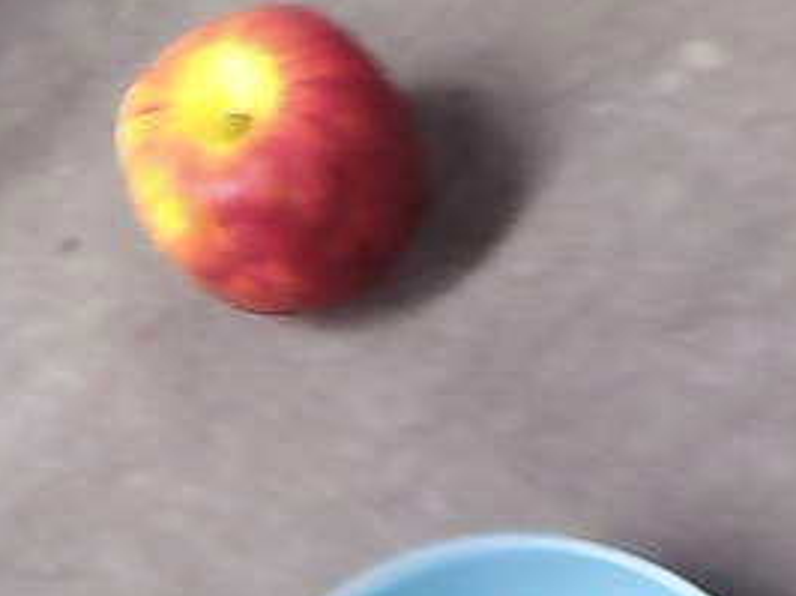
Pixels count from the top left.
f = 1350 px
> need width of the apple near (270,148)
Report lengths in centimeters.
6.9 centimeters, roughly.
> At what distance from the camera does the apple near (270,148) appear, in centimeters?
Roughly 31.2 centimeters.
